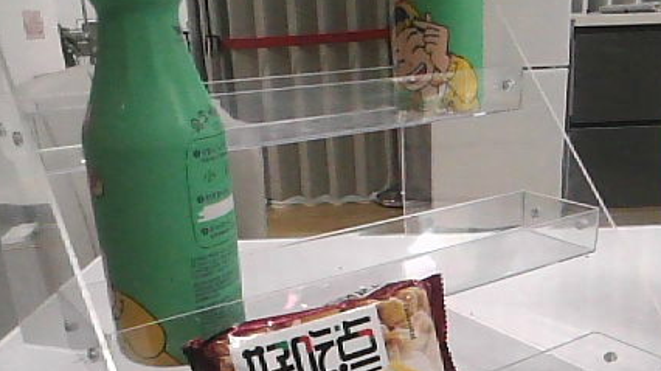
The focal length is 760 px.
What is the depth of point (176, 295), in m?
0.367
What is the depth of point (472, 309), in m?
0.712
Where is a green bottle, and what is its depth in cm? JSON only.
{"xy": [159, 157], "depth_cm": 34.3}
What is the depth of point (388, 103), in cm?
50.4
